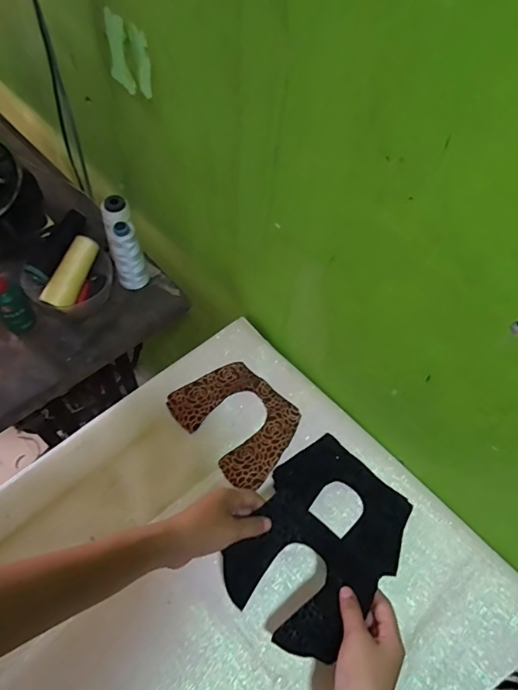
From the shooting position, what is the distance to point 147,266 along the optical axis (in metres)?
0.722

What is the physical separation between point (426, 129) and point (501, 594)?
19.23 inches

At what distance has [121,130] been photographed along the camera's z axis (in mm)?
655

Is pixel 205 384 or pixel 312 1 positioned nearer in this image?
pixel 312 1

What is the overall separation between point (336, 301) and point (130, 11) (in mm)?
391

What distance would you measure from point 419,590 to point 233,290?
0.463 metres

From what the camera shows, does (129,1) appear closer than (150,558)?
No

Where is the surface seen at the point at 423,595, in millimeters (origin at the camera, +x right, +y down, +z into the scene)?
(183, 278, 496)

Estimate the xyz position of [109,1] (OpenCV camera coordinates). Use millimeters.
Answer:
(-169, -390, 507)

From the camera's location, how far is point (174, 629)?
18.25 inches

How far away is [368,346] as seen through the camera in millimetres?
494

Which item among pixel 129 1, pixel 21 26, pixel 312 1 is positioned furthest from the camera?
pixel 21 26

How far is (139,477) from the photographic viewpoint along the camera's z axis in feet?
1.777

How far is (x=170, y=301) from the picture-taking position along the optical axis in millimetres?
701

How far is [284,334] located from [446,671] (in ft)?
1.376

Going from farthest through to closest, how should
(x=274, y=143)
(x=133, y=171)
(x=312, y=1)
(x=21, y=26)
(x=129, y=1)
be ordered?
(x=21, y=26)
(x=133, y=171)
(x=129, y=1)
(x=274, y=143)
(x=312, y=1)

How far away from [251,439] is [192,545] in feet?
0.627

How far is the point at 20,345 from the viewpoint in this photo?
0.638 metres

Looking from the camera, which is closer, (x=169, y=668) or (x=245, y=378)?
(x=169, y=668)

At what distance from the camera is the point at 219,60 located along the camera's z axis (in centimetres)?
43.1

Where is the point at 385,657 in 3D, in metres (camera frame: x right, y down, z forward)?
(0.108, 0.268, 0.383)

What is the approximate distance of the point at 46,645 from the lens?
0.451m

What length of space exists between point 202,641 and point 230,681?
0.045 metres
